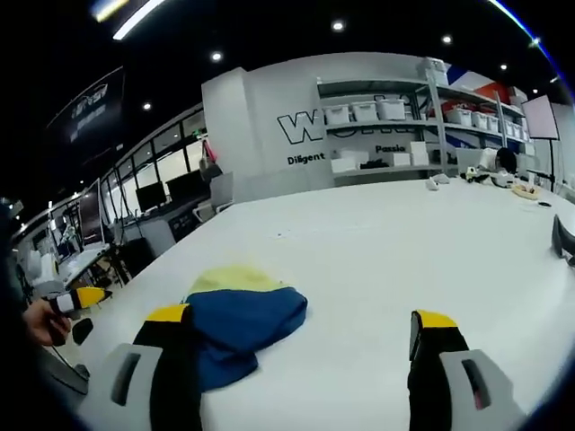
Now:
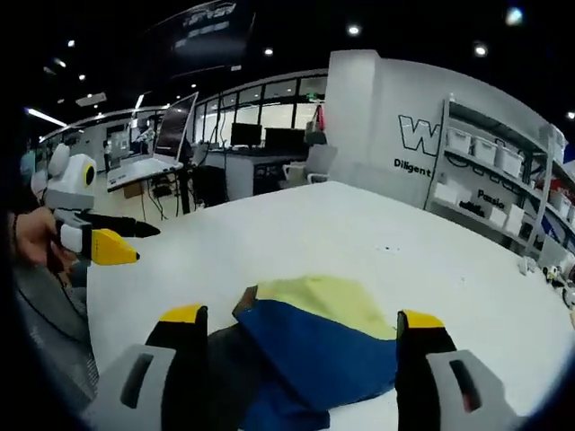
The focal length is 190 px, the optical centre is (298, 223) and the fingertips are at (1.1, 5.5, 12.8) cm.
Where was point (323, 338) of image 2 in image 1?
[218, 302]
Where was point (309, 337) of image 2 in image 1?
[208, 305]
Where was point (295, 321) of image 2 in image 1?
[198, 300]
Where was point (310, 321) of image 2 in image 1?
[207, 296]
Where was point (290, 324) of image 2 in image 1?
[196, 303]
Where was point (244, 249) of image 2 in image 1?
[174, 280]
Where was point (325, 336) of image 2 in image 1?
[219, 301]
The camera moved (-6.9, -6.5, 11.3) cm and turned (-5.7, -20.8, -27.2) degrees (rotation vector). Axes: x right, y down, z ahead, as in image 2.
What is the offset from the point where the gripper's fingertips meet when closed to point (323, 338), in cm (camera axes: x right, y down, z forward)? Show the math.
Same point in image 1: (218, 302)
Lens distortion: too large to triangulate
Depth by eye ≈ 15.3 cm
Right of the camera ≈ 2.4 cm
Down from the camera ≈ 10.7 cm
Offset = (right, down, depth) − fingertips = (2.4, 10.7, 15.3) − (1.1, 5.5, 12.8) = (1.3, 5.2, 2.5) cm
Between the fingers? no
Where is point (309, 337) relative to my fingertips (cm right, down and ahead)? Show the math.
Same point in image 1: (208, 305)
Lens distortion: too large to triangulate
Depth by eye ≈ 15.1 cm
Right of the camera ≈ 1.0 cm
Down from the camera ≈ 10.4 cm
Offset = (right, down, depth) − fingertips = (1.0, 10.4, 15.1) − (1.1, 5.5, 12.8) = (-0.1, 4.9, 2.3) cm
Between the fingers? no
